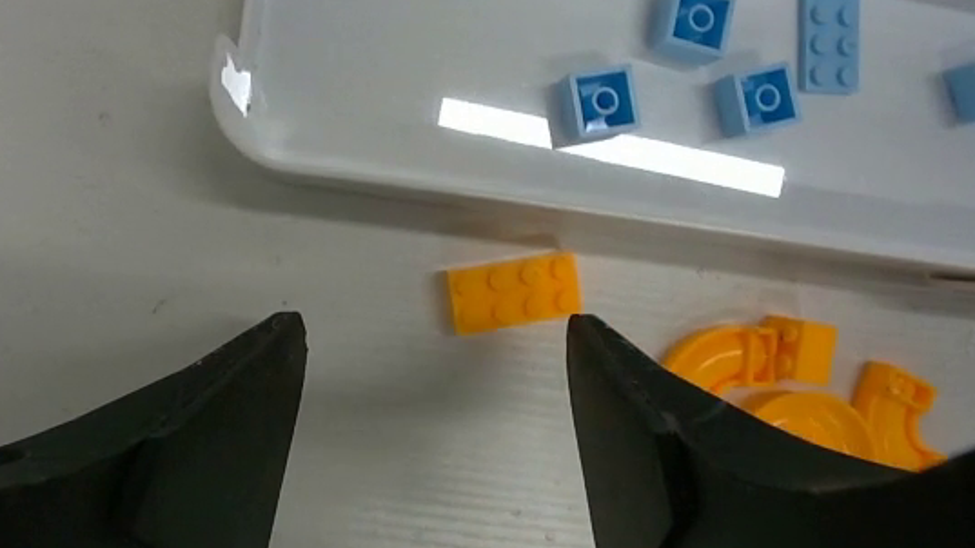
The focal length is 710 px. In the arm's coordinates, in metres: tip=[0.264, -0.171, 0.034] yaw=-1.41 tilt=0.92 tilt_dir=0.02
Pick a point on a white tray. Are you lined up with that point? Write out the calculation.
White tray: pixel (405, 9)
Spot straight below the gripper: (428, 318)
Offset right in the image ≈ -0.006 m
Offset up in the image ≈ 0.076 m
Image right, in the arm's axes = (cos(yaw), sin(yaw)) = (cos(-1.41), sin(-1.41)) = (0.160, -0.987)
Image up, in the arm's axes = (-sin(yaw), cos(yaw)) = (0.987, 0.160)
Move = offset right × image right + offset up × image up = -0.006 × (0.160, -0.987) + 0.076 × (0.987, 0.160) = (0.074, 0.018) m
New position = tip + move = (0.264, -0.171) + (0.074, 0.018) = (0.338, -0.153) m
Distance to move = √(0.074² + 0.018²) = 0.076 m
Lined up (within 0.02 m)? 0.076 ≥ 0.02, so no
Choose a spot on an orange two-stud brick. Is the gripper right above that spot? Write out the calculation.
Orange two-stud brick: pixel (518, 291)
Spot straight below the gripper: (428, 318)
Offset right in the image ≈ 0.020 m
Offset up in the image ≈ 0.007 m
Image right, in the arm's axes = (cos(yaw), sin(yaw)) = (cos(-1.41), sin(-1.41)) = (0.160, -0.987)
Image up, in the arm's axes = (-sin(yaw), cos(yaw)) = (0.987, 0.160)
Move = offset right × image right + offset up × image up = 0.020 × (0.160, -0.987) + 0.007 × (0.987, 0.160) = (0.010, -0.019) m
New position = tip + move = (0.264, -0.171) + (0.010, -0.019) = (0.274, -0.190) m
Distance to move = √(0.010² + (-0.019)²) = 0.021 m
Lined up (within 0.02 m)? 0.021 ≥ 0.02, so no
